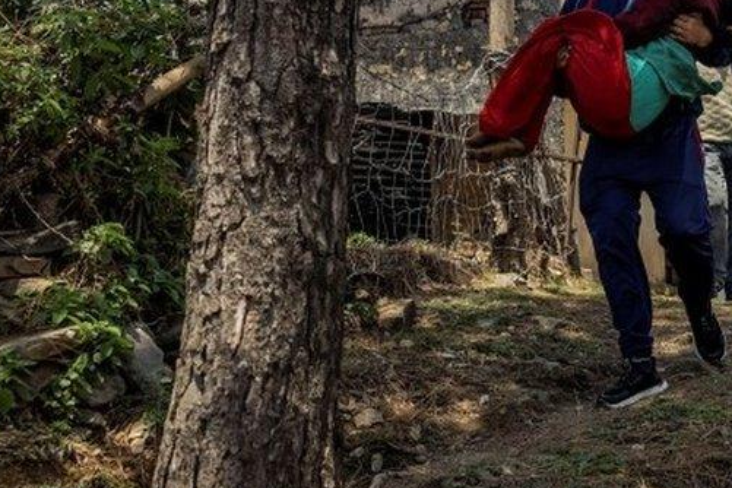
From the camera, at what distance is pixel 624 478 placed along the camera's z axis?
3.33m

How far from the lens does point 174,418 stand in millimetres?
2854

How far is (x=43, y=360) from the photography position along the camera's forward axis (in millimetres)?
3654

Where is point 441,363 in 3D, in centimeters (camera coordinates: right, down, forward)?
(32, 51, 465)

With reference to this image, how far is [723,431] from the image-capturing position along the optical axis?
3.69 metres

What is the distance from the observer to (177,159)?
4.92 metres

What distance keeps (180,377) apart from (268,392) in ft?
0.85

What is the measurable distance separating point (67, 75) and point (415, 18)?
6139 mm

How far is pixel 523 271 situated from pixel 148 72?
3579mm

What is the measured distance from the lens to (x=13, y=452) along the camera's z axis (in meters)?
3.36

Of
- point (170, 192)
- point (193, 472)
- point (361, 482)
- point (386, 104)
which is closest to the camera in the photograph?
point (193, 472)

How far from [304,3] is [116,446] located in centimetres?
163

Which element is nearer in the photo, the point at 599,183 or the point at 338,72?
the point at 338,72

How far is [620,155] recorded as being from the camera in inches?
162

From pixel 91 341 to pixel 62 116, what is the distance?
0.89m

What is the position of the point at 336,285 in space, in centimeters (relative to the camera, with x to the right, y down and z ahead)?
(-8, 11, 297)

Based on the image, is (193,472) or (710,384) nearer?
(193,472)

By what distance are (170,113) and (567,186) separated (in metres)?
4.26

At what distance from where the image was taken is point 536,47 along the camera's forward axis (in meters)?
4.04

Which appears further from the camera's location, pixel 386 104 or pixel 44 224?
pixel 386 104

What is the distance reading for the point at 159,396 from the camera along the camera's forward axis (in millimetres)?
3724

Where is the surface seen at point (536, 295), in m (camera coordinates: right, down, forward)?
(0.96, 0.29, 6.13)

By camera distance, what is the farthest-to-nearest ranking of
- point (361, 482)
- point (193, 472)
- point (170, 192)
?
point (170, 192) > point (361, 482) > point (193, 472)
